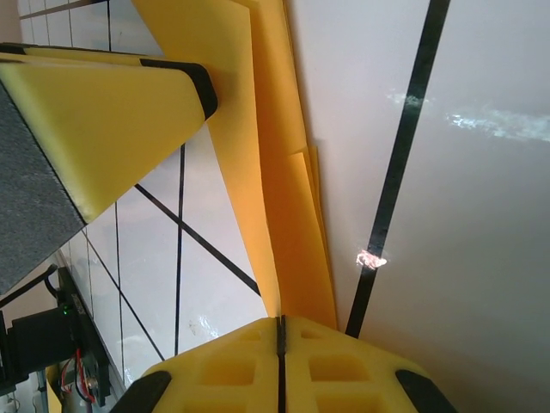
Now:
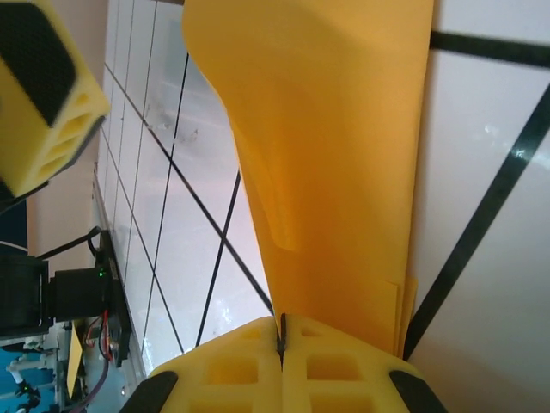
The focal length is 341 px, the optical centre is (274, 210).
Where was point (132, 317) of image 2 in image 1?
[108, 349]
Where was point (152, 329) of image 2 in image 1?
[131, 356]
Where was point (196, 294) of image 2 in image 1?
[167, 299]
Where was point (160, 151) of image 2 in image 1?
hidden
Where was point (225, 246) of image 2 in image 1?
[183, 231]
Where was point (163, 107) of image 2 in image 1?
hidden
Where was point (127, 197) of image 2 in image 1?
hidden
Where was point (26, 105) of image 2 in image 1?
out of view
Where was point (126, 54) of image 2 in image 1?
hidden
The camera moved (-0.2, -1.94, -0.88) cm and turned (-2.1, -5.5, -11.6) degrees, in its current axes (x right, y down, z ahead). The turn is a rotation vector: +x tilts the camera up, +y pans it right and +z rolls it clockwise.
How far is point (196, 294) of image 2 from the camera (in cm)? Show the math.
In image 1: (167, 299)
Lens distortion: small
With the camera's turn undone = (167, 299) rotated by (2.1, 5.5, 11.6) degrees = (189, 264)
Shift in y = 264 − 294 = -30 px
Pixels from centre = 264 − 210 = 54 px
Depth = (focal length × move down − pixels from centre × move ahead) ÷ shift = (341 × (-1.94) − 54 × (-0.88)) ÷ (-30) = (-661.54 − (-47.52)) ÷ (-30) = -614.02 ÷ (-30) = 20.5 cm
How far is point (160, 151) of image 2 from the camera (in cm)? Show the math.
In image 1: hidden, so can't triangulate
Estimated depth ≈ 26.5 cm
